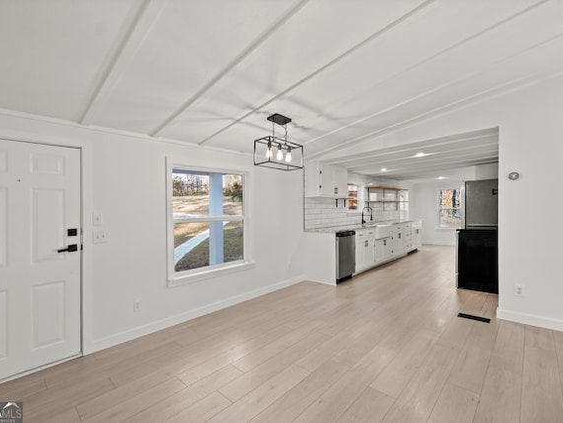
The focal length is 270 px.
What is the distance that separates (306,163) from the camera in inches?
201

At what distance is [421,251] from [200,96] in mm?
8154

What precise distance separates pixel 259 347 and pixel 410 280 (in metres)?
3.47

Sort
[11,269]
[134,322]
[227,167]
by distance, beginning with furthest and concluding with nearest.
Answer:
[227,167] → [134,322] → [11,269]

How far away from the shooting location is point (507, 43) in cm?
223

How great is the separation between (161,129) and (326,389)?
2.83 metres

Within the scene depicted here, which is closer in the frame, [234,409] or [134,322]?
[234,409]

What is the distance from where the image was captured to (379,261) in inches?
240

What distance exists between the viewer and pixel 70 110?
224 centimetres

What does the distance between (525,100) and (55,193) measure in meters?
5.04

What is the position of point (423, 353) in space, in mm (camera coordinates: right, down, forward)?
(1309, 1307, 2494)

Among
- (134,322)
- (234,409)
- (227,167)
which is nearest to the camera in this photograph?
(234,409)

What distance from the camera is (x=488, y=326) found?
10.1ft

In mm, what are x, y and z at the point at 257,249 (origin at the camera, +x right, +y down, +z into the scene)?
(-383, 595, 4203)

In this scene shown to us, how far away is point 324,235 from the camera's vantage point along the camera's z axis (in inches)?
191

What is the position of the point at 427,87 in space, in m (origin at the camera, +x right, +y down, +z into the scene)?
(1.49, -1.27, 2.77)

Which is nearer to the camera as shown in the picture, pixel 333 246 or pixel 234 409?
pixel 234 409

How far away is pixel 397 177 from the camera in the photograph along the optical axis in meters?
8.17

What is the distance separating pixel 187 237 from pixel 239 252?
897 millimetres

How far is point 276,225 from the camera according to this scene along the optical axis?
453cm

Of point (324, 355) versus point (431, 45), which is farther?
point (324, 355)

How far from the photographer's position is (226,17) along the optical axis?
4.82ft

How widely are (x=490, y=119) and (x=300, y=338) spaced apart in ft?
11.2
